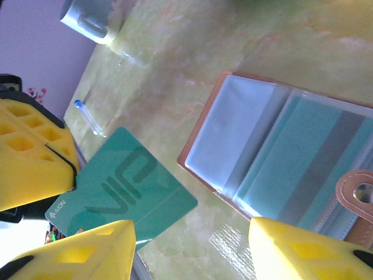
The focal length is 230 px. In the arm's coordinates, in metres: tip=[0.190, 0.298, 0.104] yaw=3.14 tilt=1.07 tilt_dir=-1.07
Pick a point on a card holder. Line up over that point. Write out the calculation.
Card holder: pixel (233, 134)
Where the gripper would land: (281, 234)
Offset right in the image ≈ -0.020 m
Offset up in the image ≈ 0.078 m
Image right, in the arm's axes = (cos(yaw), sin(yaw)) = (cos(3.14), sin(3.14)) = (-1.000, 0.002)
Image up, in the arm's axes = (-sin(yaw), cos(yaw)) = (-0.002, -1.000)
Move = offset right × image right + offset up × image up = -0.020 × (-1.000, 0.002) + 0.078 × (-0.002, -1.000) = (0.020, -0.078) m
Goal = tip + move = (0.190, 0.298) + (0.020, -0.078) = (0.210, 0.220) m
Distance to move = √(0.020² + (-0.078)²) = 0.081 m
Lined up before the move (within 0.02 m)? 0.081 ≥ 0.02, so no
